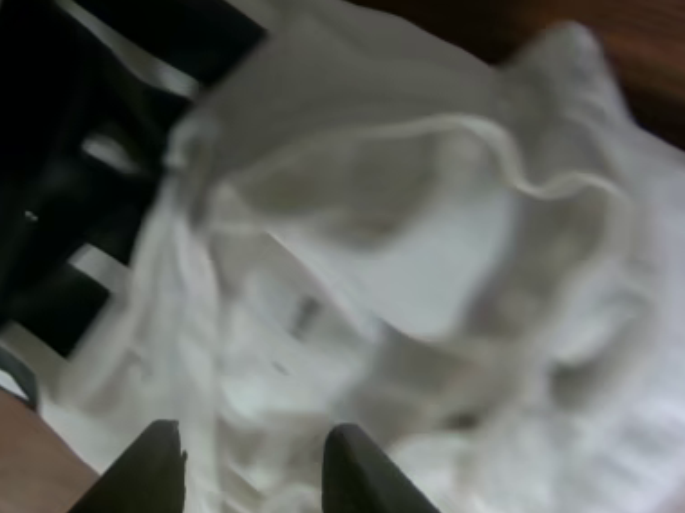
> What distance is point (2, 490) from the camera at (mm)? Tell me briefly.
241 millimetres, roughly.
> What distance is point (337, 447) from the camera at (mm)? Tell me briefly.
86 millimetres, roughly.
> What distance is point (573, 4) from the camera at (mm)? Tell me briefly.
159 millimetres, roughly.
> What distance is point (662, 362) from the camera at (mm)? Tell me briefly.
161 millimetres, roughly.
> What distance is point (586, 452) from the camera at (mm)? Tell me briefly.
165 millimetres, roughly.
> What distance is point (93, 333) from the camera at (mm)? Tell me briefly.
148 millimetres, roughly.
